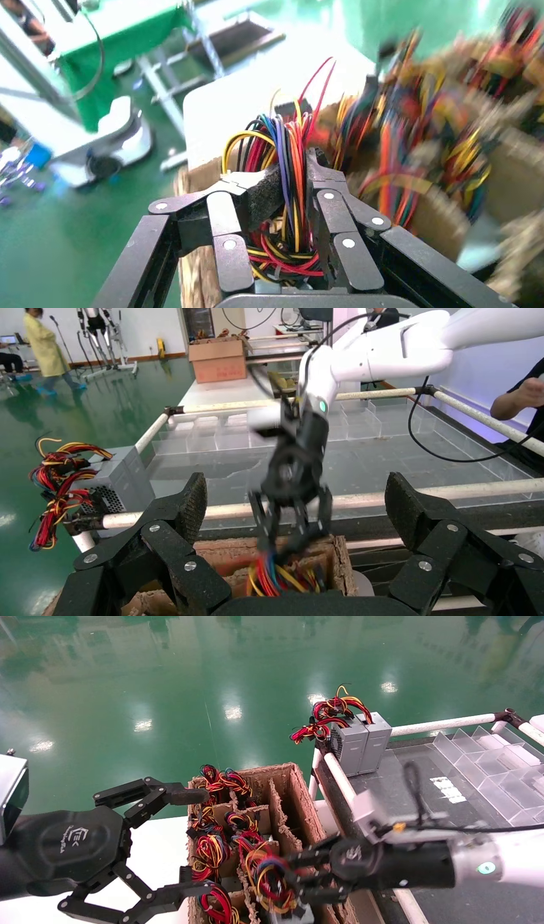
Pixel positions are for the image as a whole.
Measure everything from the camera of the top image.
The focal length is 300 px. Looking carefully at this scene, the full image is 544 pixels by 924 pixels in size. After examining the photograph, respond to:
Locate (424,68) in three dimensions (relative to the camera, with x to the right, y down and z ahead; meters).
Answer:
(0.143, -0.081, 0.278)

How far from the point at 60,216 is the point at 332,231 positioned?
202.8 centimetres

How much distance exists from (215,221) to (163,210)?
2.0 cm

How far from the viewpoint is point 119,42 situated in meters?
1.310

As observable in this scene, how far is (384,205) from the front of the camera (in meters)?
0.244

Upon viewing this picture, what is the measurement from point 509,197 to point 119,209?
168.9 centimetres

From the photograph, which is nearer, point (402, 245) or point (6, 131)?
point (402, 245)

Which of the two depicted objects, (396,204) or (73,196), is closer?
(396,204)

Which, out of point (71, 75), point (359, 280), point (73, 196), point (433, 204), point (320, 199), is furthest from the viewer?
point (73, 196)

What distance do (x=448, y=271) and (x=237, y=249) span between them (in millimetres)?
58

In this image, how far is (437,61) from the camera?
0.924 ft

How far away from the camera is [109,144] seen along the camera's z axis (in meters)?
1.734

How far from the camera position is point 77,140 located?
163.5cm

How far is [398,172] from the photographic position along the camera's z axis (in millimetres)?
232

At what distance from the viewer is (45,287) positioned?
1371mm

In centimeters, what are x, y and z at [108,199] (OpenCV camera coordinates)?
(-91.5, 25.0, 167.4)

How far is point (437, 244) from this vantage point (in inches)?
9.68
